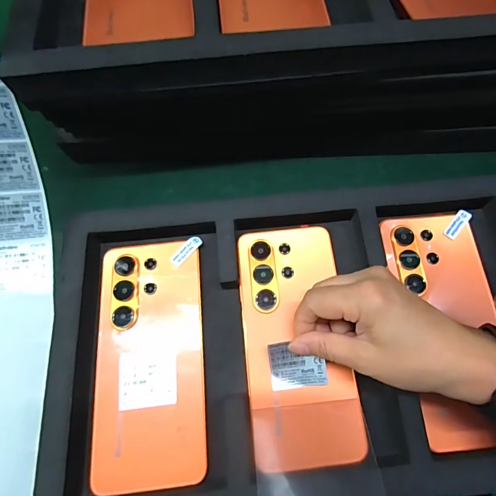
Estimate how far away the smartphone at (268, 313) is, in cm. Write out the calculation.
Edges: (285, 229), (313, 469)
Real size across the line of sight ≈ 18.1 cm
Size in the image = √((313 - 285)² + (469 - 229)²) = 242 px
Focal length ≈ 350 px
Distance from the camera = focal length · real size / size in the image = 350 · 18.1 / 242 = 26.2 cm
